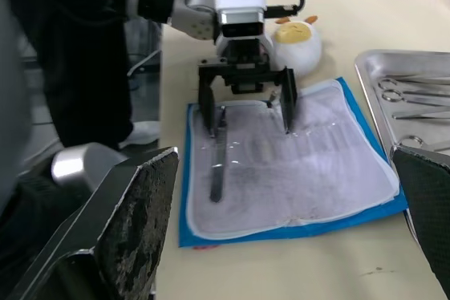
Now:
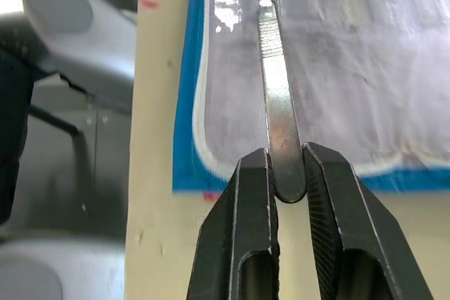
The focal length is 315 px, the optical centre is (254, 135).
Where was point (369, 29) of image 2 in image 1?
[274, 161]
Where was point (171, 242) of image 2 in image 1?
[178, 272]
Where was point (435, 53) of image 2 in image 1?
[307, 169]
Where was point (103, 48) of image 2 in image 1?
hidden
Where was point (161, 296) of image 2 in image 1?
[174, 299]
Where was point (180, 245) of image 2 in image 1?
[183, 273]
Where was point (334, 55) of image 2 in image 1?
[255, 176]
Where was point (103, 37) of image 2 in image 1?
hidden
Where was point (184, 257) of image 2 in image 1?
[185, 279]
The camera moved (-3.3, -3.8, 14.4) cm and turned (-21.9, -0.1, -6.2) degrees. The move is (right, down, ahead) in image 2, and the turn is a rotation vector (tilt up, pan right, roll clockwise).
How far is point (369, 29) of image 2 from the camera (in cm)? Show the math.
In image 1: (274, 161)
Lens distortion: small
Without the rotation = (274, 161) rotated by (21.9, 0.1, 6.2) degrees = (279, 40)
Parallax in x = 279 - 369 = -90 px
Pixels from centre = 279 - 254 = 25 px
Depth = (focal length * move right - pixels from centre * move ahead) / parallax = (315 * (-3.3) - 25 * 14.4) / (-90) = (-1039.5 - 360) / (-90) = -1399.5 / (-90) = 15.6 cm
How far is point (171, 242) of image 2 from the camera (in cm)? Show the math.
In image 1: (178, 272)
Lens distortion: small
Without the rotation = (178, 272) rotated by (21.9, 0.1, 6.2) degrees = (178, 136)
Parallax in y = 136 - 242 = -106 px
Pixels from centre = 136 - 135 = 1 px
Depth = (focal length * move down - pixels from centre * move ahead) / parallax = (315 * (-3.8) - 1 * 14.4) / (-106) = (-1197 - 14.4) / (-106) = -1211.4 / (-106) = 11.4 cm
